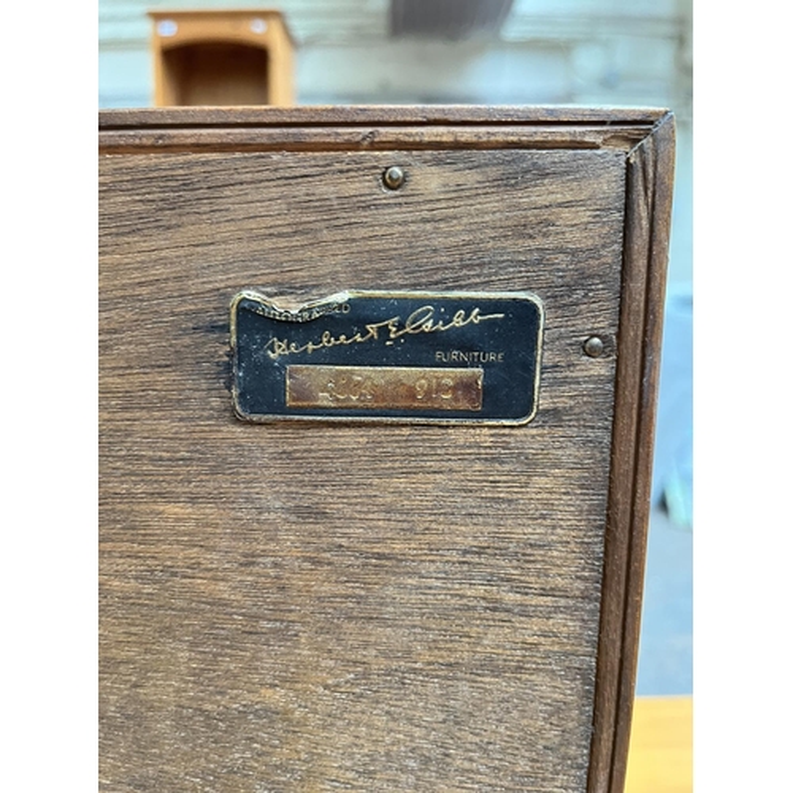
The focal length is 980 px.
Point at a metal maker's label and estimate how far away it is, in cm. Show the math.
Position in the image: (387, 357)
Endpoints: (235, 360), (540, 354)
Size in pixels = √((540 − 235)² + (360 − 354)²) = 305 px
Physical size ≈ 6.0 cm
Depth = focal length × physical size ÷ size in pixels = 980 × 6.0 ÷ 305 = 19.3 cm
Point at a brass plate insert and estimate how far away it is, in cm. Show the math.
Position in the image: (384, 387)
Endpoints: (287, 386), (481, 389)
Size in pixels = √((481 − 287)² + (389 − 386)²) = 194 px
Physical size ≈ 3.8 cm
Depth = focal length × physical size ÷ size in pixels = 980 × 3.8 ÷ 194 = 19.2 cm
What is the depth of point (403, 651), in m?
0.203
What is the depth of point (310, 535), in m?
0.200
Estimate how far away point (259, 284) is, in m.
0.192
